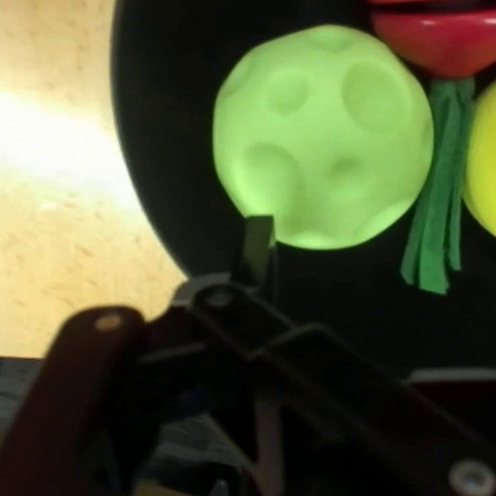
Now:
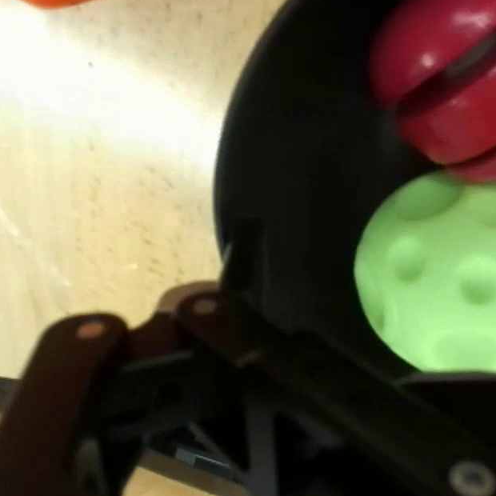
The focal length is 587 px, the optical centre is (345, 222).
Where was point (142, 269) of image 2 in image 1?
[59, 204]
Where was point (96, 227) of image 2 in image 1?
[5, 161]
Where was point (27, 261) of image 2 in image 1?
out of view
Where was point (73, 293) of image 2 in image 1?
out of view
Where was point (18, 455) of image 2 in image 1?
on the gripper
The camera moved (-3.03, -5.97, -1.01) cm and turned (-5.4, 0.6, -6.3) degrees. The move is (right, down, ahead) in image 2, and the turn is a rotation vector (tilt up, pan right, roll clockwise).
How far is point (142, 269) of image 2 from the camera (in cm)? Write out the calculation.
Match in image 1: (59, 204)
Lens distortion: small
Corrected for the turn = (59, 204) rotated by (5.4, -0.6, 6.3) degrees = (55, 116)
Parallax in y = 116 - 269 = -153 px
Pixels from centre = 116 - 222 = -106 px
Depth = (focal length * move down - pixels from centre * move ahead) / parallax = (587 * (-5.97) - (-106) * (-1.01)) / (-153) = (-3504.39 - 107.06) / (-153) = -3611.45 / (-153) = 23.6 cm
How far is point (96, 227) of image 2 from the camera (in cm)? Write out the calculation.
Match in image 1: (5, 161)
Lens distortion: small
Corrected for the turn = (5, 161) rotated by (5.4, -0.6, 6.3) degrees = (3, 65)
Parallax in y = 65 - 227 = -162 px
Pixels from centre = 65 - 222 = -157 px
Depth = (focal length * move down - pixels from centre * move ahead) / parallax = (587 * (-5.97) - (-157) * (-1.01)) / (-162) = (-3504.39 - 158.57) / (-162) = -3662.96 / (-162) = 22.6 cm
